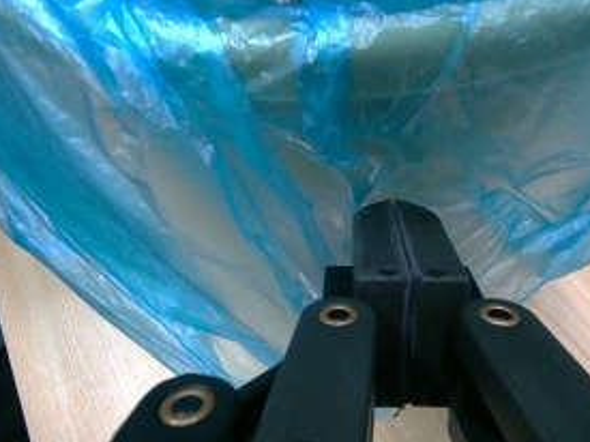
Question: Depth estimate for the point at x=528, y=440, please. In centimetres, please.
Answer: 4.8 cm

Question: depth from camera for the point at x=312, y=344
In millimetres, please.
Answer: 66 mm

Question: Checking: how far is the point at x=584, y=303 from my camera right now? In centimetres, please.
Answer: 23.5 cm

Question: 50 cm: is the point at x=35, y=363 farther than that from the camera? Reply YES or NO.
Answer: NO

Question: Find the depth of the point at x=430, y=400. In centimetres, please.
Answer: 7.8 cm

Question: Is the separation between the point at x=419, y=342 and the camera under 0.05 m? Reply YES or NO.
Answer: NO

